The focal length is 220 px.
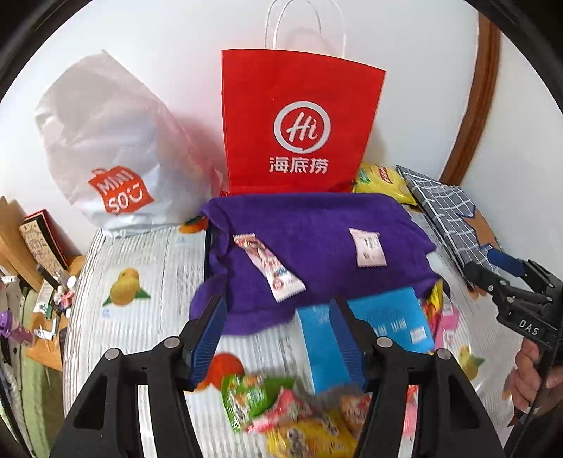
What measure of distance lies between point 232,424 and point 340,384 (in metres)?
0.114

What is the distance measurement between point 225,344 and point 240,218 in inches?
7.92

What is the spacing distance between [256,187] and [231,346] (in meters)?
0.247

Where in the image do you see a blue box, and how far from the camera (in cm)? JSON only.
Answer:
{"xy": [391, 317], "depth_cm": 19.9}

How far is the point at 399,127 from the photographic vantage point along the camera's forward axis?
41.7cm

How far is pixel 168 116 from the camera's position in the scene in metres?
0.241

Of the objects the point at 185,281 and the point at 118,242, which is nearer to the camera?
the point at 185,281

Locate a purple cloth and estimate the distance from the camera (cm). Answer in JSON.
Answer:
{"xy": [317, 226], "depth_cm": 36.1}

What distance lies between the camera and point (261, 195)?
35.2 cm

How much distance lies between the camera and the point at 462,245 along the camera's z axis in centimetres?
32.1

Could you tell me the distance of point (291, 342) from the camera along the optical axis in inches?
9.33

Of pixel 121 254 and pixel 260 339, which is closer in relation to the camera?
pixel 260 339

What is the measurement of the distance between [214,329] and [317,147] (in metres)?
0.298

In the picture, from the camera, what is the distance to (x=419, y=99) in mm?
355

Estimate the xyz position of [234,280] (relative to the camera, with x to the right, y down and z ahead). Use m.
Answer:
(-0.057, 0.048, 0.283)

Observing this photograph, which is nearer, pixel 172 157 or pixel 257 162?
pixel 172 157

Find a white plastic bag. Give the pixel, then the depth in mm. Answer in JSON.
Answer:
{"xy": [106, 148], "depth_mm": 178}

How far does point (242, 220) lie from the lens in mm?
351

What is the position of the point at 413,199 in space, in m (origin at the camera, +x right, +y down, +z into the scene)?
(0.318, -0.106, 0.425)

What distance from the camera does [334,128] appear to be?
11.09 inches

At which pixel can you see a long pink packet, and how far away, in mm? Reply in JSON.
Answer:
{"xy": [269, 266], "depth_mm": 271}

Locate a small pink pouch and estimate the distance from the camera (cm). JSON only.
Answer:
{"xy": [368, 247], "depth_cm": 31.7}

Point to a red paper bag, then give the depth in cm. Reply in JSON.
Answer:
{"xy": [299, 123], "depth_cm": 27.3}
